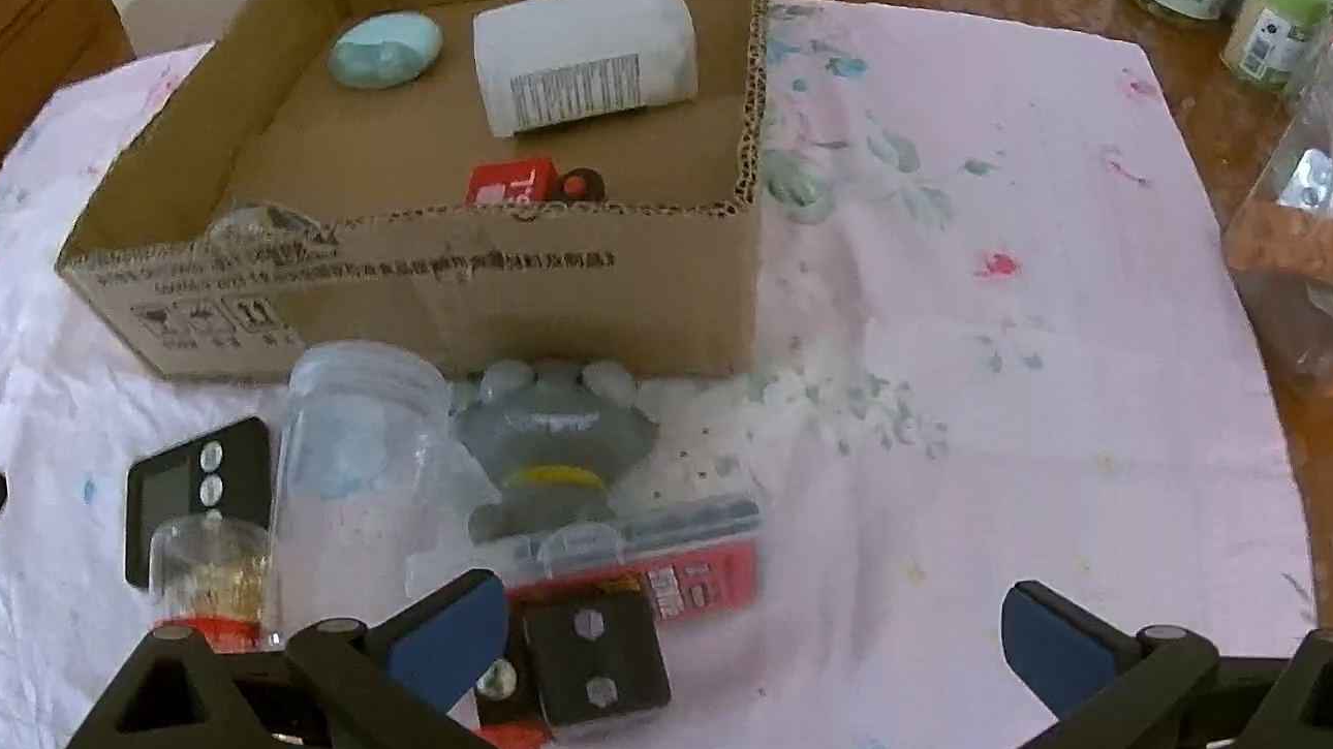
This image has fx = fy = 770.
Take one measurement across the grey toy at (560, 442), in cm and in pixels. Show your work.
Real size ≈ 5.5 cm
Opposite edges: (472, 455), (657, 428)
Apparent size = √((657 − 472)² + (455 − 428)²) = 187 px
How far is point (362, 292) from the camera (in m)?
0.205
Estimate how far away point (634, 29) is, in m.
0.260
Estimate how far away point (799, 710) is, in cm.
19.8
